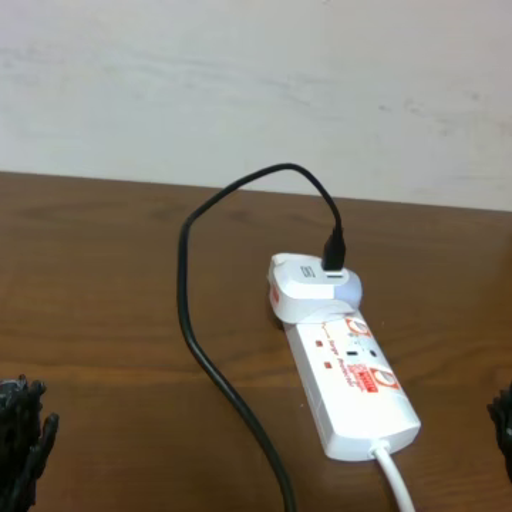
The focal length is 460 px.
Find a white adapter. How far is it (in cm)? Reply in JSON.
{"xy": [367, 420], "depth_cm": 28.4}
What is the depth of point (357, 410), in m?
0.29
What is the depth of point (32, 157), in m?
0.56
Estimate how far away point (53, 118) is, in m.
0.54
